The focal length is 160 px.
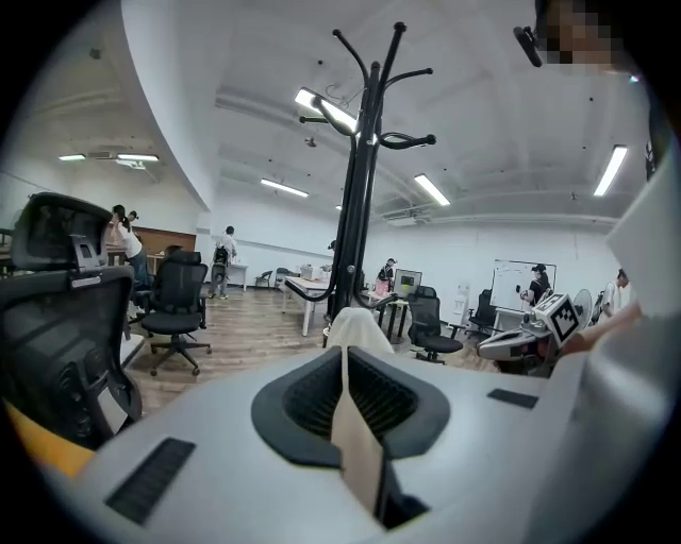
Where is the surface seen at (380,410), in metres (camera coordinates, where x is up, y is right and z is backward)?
(-0.078, 0.022, -0.071)

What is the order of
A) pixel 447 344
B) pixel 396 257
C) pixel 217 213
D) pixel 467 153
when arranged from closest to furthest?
pixel 447 344, pixel 467 153, pixel 217 213, pixel 396 257

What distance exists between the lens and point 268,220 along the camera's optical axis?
459.4 centimetres

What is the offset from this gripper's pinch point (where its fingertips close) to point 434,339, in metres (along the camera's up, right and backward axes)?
(-0.746, 1.076, -1.511)

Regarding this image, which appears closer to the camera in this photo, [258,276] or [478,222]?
[478,222]

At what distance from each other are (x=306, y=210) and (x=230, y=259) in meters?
3.034

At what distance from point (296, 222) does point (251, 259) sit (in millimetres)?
1869

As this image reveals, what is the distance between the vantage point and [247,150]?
2.834 m

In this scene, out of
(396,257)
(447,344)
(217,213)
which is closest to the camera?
(447,344)

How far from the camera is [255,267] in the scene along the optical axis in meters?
4.601

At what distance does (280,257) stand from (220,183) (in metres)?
2.900

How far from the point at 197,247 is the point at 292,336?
3.929 metres

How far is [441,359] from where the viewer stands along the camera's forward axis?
191.8cm

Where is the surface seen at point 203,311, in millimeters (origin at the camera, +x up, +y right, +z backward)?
(-394, -1313, -1232)

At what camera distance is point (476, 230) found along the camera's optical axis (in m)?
3.284

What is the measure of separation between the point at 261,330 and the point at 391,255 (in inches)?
181.12

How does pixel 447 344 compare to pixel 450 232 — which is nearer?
pixel 447 344

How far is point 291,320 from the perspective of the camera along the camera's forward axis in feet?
9.157

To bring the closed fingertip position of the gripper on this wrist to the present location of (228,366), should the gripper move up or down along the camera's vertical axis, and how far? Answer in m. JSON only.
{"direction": "down", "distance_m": 0.863}

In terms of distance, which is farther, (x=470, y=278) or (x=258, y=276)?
(x=258, y=276)

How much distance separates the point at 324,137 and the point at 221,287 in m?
3.750

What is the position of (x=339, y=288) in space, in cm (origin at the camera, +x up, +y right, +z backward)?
(-3.0, -0.2, -27.1)

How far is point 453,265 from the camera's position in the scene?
3.674 meters

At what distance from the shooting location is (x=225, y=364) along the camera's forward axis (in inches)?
47.76

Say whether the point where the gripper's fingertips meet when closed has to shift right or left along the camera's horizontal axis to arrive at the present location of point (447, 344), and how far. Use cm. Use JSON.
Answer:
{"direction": "right", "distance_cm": 114.4}

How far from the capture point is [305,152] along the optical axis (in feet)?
9.732

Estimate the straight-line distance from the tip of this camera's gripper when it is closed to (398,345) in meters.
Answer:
2.662
